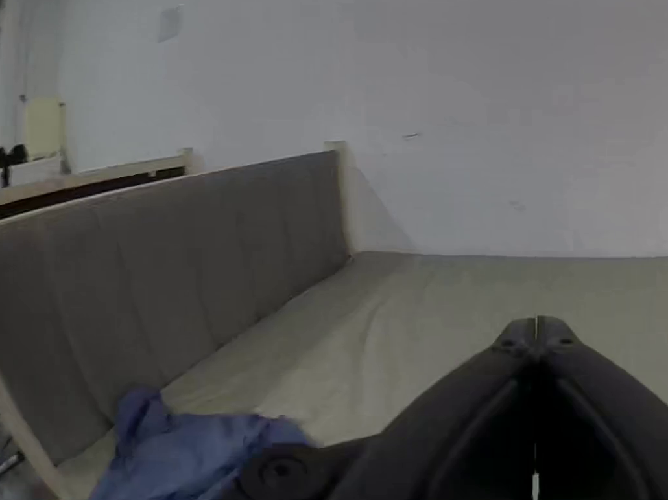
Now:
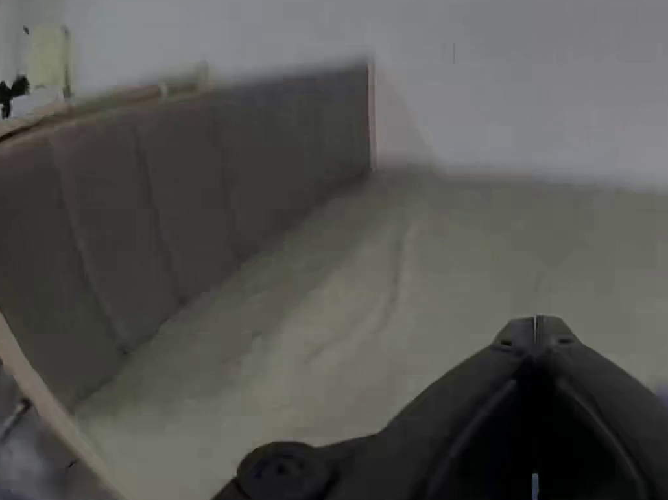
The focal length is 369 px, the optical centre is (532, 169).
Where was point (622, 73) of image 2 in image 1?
[586, 143]
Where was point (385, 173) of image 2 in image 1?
[361, 261]
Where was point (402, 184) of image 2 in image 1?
[377, 270]
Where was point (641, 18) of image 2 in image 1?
[600, 86]
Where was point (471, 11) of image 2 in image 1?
[434, 96]
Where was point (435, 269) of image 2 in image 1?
[396, 355]
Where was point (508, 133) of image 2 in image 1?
[480, 213]
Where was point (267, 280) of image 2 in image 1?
[240, 363]
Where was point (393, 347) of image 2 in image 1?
[347, 430]
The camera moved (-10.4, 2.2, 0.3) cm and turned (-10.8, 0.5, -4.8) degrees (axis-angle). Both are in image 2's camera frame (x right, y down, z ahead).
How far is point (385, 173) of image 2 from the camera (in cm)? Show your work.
In image 1: (361, 261)
Lens distortion: too large to triangulate
Depth by eye ≈ 114.1 cm
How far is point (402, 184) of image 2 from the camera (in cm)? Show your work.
In image 1: (377, 270)
Lens distortion: too large to triangulate
Depth by eye ≈ 105.1 cm
